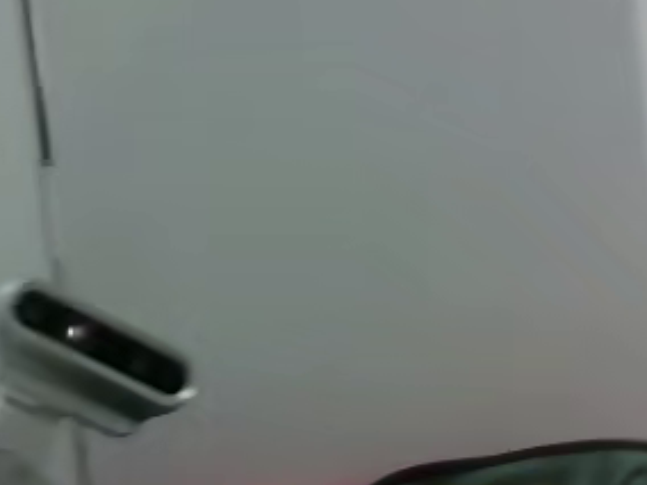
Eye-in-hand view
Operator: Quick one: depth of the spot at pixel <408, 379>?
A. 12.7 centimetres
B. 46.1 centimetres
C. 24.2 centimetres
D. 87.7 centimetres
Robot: D. 87.7 centimetres
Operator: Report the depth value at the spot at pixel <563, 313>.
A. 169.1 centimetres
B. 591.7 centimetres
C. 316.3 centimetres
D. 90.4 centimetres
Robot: D. 90.4 centimetres
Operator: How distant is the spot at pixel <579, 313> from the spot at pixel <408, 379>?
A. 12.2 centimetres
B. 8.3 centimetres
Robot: A. 12.2 centimetres
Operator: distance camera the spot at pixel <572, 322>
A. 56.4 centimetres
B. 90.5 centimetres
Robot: B. 90.5 centimetres
